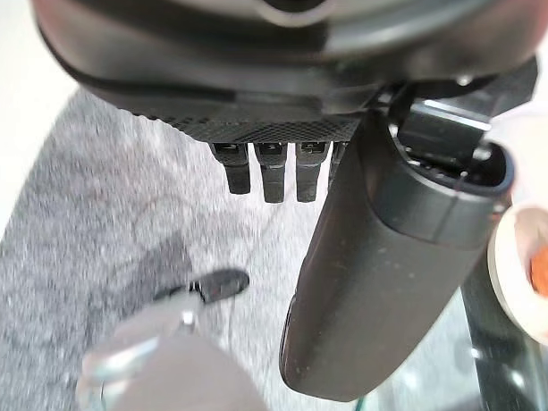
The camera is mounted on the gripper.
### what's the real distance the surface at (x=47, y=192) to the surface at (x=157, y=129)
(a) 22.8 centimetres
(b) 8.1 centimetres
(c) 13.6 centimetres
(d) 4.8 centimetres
(a)

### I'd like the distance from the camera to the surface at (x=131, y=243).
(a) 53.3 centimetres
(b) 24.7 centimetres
(a)

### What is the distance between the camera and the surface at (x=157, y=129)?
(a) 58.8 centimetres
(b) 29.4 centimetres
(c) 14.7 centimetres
(a)

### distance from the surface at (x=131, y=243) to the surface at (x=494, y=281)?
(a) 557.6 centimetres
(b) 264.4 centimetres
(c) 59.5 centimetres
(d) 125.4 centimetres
(c)

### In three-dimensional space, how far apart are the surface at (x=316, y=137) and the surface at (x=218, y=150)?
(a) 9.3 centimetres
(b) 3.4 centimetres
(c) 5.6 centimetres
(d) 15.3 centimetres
(c)

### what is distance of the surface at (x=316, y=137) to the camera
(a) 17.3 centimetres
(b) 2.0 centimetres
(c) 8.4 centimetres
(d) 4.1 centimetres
(c)

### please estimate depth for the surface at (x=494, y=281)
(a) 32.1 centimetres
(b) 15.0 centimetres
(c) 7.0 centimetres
(a)

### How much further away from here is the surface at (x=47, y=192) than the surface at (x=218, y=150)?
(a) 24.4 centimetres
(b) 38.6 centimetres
(b)

